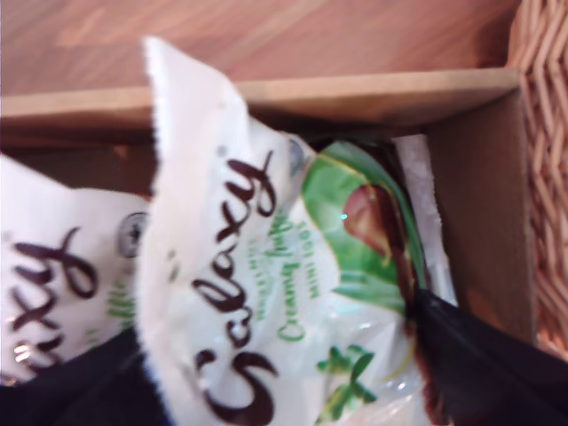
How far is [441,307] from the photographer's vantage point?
11.6 cm

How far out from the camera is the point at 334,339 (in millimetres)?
113

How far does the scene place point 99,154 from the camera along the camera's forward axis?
16.9 centimetres

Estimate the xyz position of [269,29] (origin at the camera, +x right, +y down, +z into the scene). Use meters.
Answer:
(-0.009, -0.081, 0.173)

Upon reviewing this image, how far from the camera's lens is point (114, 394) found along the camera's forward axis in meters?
0.087

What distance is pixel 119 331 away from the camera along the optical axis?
0.112m

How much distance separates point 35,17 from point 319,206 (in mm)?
145

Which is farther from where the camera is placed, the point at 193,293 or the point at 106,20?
the point at 106,20

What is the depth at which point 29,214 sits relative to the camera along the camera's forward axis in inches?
4.02

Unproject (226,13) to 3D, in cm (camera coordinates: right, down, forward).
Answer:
(-2.7, -8.6, 17.1)

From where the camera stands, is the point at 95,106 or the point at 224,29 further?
the point at 224,29

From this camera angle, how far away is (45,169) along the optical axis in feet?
0.548

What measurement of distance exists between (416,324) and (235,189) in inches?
2.85

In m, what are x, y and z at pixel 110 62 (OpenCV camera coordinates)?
(-0.074, -0.064, 0.167)

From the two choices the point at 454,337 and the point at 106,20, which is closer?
the point at 454,337

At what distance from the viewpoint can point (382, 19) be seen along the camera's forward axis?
0.582 feet

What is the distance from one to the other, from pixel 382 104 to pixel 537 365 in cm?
8.0

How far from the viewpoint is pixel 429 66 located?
180 mm

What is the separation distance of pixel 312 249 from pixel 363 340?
1.16 inches

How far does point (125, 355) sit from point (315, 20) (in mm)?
151

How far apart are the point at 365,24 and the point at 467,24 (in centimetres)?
4.7
